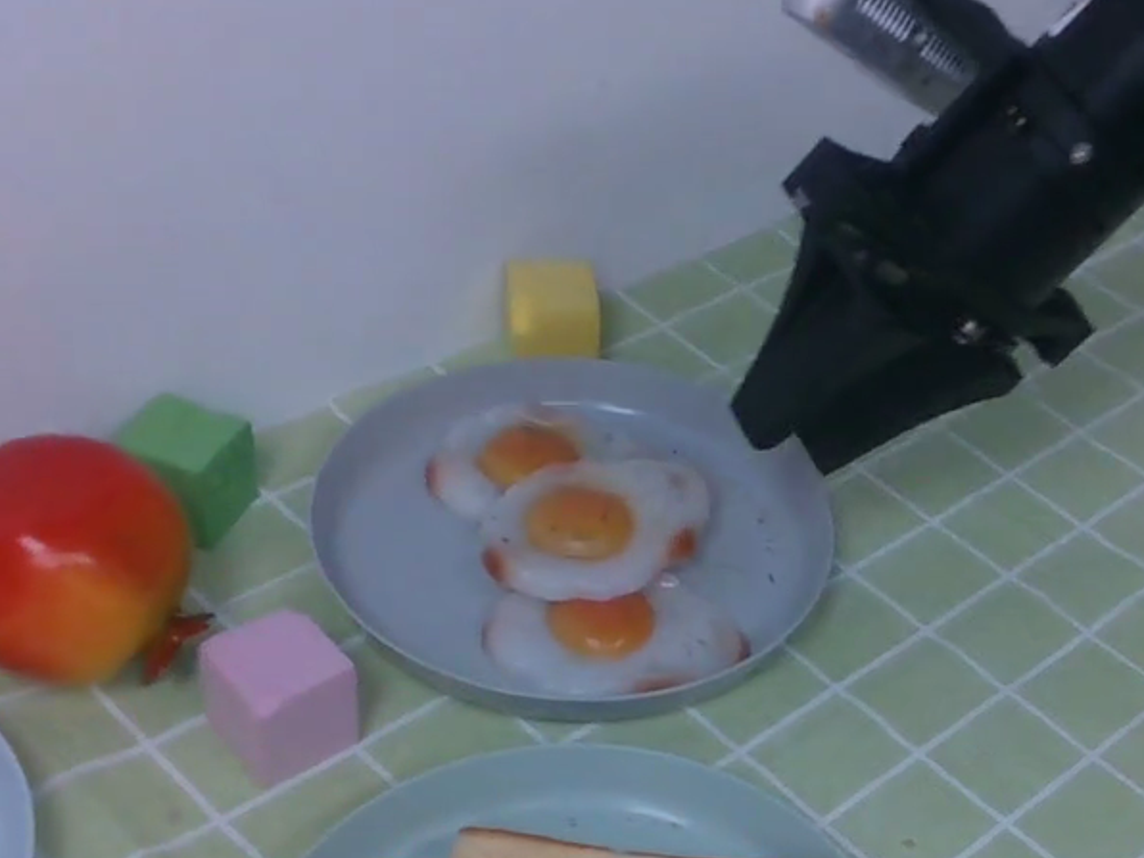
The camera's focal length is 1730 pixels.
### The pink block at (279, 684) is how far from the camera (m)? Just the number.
0.524

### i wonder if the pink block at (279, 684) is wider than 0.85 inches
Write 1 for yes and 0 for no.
1

